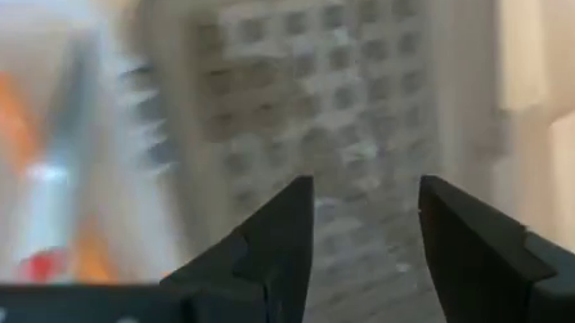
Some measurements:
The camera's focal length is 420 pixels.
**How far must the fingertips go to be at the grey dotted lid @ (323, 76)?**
8.7 cm.

